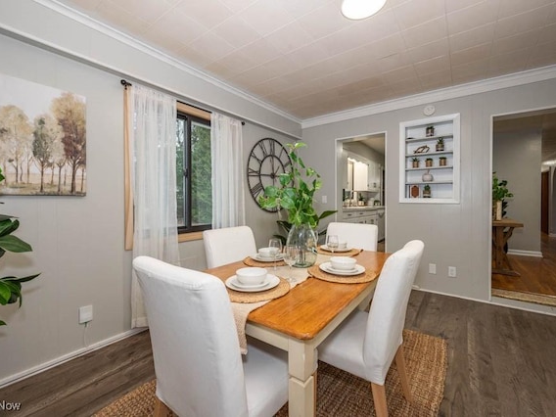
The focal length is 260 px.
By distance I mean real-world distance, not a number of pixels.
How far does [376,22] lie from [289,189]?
4.87ft

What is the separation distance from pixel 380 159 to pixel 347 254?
595 centimetres

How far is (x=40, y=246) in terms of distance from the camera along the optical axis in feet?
5.52

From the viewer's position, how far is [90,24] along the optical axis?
1833mm

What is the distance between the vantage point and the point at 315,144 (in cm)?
410

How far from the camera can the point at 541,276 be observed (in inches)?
136

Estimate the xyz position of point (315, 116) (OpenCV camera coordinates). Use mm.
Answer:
(595, -1440, 4023)

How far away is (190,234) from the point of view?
104 inches

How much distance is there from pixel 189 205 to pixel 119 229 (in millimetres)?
722

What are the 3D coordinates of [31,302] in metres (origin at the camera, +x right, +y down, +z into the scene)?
(-1.58, 0.61, 1.65)

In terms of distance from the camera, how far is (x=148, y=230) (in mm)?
2199

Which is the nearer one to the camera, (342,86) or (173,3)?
(173,3)

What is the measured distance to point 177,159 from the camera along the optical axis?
2551 millimetres

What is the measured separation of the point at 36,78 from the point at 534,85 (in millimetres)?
4284

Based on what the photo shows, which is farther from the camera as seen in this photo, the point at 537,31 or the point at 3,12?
the point at 537,31

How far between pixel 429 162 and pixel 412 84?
0.98 metres

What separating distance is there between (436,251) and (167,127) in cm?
329

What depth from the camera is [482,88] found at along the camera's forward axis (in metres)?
2.81

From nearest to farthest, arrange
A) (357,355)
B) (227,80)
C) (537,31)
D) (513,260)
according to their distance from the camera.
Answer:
(357,355) → (537,31) → (227,80) → (513,260)

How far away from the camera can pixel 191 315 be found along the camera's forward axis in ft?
2.54

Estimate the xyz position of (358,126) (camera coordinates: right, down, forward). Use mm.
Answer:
(1164, -1175, 3672)

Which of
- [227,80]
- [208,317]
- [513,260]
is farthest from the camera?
[513,260]

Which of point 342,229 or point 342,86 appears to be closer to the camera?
point 342,229
